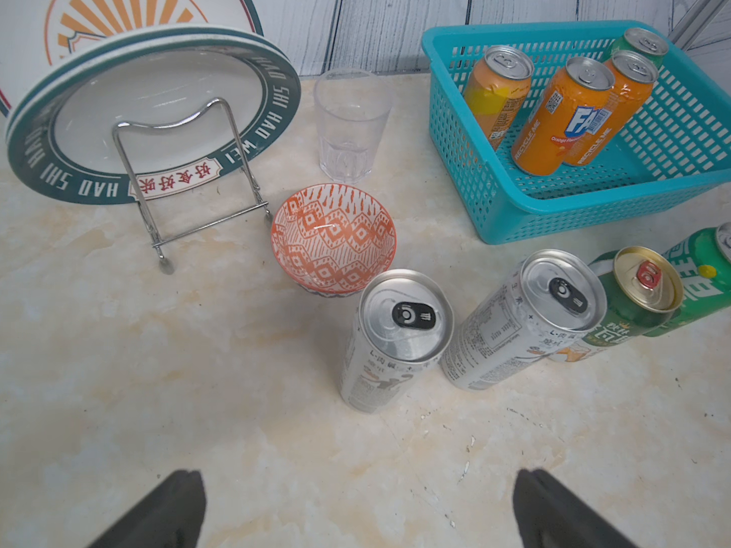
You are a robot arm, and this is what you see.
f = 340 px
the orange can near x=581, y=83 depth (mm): 348
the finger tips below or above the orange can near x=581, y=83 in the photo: below
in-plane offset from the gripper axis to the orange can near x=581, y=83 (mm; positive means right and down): [+238, -106]
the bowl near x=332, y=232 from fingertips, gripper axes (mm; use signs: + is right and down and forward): [-17, +26, +281]
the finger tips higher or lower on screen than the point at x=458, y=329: lower
